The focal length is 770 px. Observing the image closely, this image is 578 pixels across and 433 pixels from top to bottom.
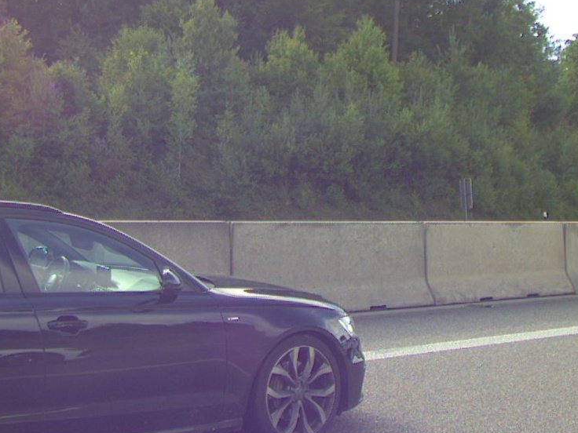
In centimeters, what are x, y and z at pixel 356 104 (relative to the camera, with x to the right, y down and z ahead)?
(336, -568, 4194)

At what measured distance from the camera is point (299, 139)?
128ft

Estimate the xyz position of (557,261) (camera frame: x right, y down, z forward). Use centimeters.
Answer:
(445, 73, 1420)

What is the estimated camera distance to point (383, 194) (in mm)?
43362

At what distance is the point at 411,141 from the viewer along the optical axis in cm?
4444

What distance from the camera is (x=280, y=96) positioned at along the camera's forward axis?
44089mm

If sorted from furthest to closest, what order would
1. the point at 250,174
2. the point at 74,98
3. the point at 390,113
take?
the point at 390,113
the point at 250,174
the point at 74,98

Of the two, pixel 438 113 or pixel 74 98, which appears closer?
pixel 74 98

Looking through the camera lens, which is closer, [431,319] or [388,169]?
[431,319]

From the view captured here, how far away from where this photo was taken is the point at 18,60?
32.7 metres

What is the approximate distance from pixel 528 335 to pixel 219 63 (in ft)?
114

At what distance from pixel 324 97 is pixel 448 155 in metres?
8.46

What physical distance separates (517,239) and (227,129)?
26.4 metres

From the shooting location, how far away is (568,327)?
9777mm

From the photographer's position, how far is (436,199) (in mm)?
45474

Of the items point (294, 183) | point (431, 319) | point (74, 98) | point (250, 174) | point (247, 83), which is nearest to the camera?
point (431, 319)

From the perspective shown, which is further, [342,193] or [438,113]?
[438,113]

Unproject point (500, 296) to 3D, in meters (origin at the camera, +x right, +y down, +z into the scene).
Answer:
(3.09, 1.14, 12.42)

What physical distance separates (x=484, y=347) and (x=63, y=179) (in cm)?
2599

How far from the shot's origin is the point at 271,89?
4398 centimetres

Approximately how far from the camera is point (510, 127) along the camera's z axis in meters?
61.1

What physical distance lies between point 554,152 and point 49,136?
3799 centimetres

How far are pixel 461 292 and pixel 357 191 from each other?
29.9 metres
